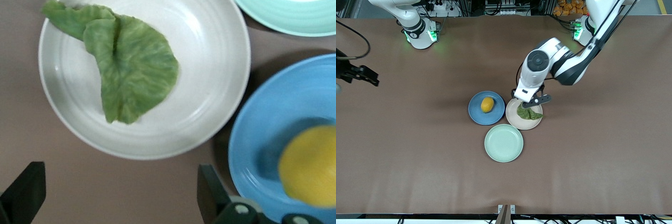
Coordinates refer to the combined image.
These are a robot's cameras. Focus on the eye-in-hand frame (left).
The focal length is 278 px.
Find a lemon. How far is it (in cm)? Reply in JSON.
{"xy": [322, 166], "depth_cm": 24.2}
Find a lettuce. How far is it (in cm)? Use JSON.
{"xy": [130, 64], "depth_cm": 27.1}
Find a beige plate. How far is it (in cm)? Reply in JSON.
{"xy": [208, 43], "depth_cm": 26.9}
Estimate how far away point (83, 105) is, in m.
0.286
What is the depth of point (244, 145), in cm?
28.2
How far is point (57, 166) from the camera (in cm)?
32.1
